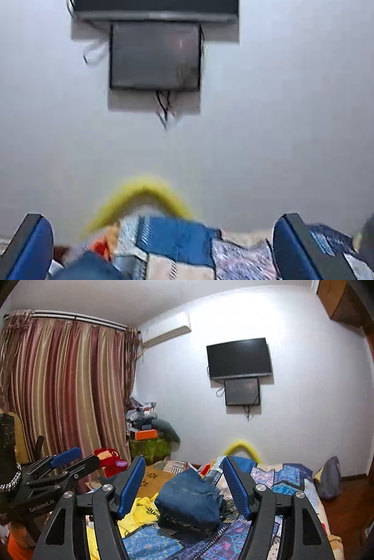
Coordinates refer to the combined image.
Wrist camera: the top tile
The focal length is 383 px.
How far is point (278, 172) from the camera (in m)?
1.755
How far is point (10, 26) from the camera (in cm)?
166.3
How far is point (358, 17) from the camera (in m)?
1.683
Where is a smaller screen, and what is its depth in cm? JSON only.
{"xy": [156, 57], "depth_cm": 161.8}
